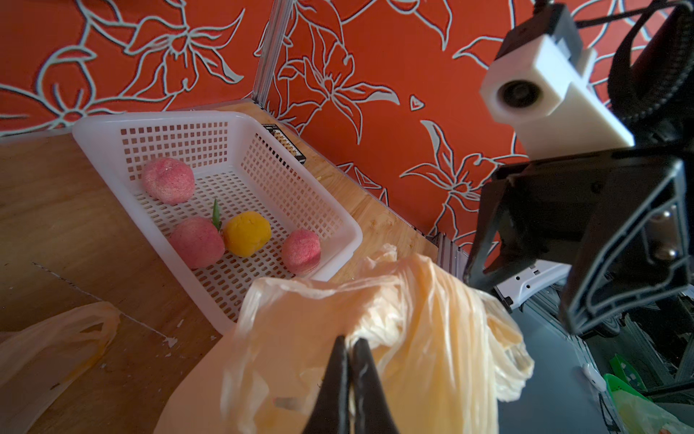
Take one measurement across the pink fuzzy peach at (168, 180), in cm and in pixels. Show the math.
Physical span ≈ 6.2 cm
Edges: (160, 199), (178, 160)
Apparent span = √((178 - 160)² + (199 - 160)²) = 43 px
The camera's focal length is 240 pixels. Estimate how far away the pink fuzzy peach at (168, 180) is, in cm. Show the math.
Depth = focal length × physical span / apparent span = 240 × 6.2 / 43 = 34.6 cm
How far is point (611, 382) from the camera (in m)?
0.824
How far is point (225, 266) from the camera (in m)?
0.379
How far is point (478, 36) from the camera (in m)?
0.557
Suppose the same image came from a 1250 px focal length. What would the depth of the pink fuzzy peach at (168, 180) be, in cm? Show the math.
Depth = focal length × physical span / apparent span = 1250 × 6.2 / 43 = 180.2 cm
